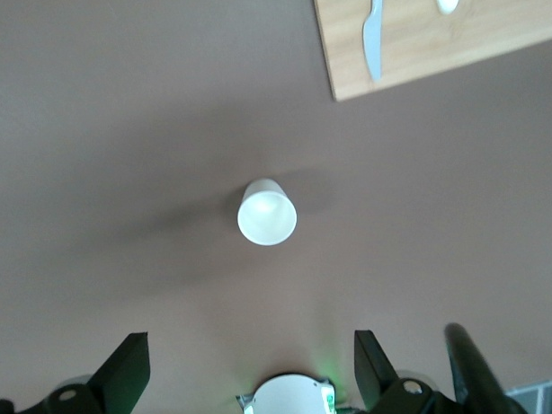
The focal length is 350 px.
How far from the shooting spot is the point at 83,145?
47.0 cm

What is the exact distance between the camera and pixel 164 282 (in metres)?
0.57

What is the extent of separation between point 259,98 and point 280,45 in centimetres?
7.1

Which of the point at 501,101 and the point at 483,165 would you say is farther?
the point at 483,165

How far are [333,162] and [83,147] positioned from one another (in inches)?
13.76

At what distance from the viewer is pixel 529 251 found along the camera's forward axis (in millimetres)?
607

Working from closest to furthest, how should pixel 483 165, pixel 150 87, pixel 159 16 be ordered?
1. pixel 159 16
2. pixel 150 87
3. pixel 483 165

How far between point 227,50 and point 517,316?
70.8 centimetres

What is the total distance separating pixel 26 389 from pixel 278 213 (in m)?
0.59

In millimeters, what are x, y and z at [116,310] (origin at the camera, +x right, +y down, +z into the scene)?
(-270, 175, 583)

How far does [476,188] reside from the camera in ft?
1.80

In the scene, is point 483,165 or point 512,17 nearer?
point 512,17

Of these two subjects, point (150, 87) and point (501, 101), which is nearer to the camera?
point (150, 87)

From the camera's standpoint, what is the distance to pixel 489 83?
482 millimetres

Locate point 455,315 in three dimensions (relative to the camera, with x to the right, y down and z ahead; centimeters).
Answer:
(33.9, 20.6, 65.3)

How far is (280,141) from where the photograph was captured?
1.614 feet

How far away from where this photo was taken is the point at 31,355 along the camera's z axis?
0.61m

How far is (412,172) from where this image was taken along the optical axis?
1.731 ft

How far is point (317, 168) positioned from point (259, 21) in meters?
0.21

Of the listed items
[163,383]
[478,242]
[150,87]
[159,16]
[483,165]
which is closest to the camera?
[159,16]

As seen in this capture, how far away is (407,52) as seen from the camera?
1.475 feet

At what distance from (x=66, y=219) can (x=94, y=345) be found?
0.816ft

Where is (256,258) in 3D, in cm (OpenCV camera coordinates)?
(-3.1, 8.3, 56.6)
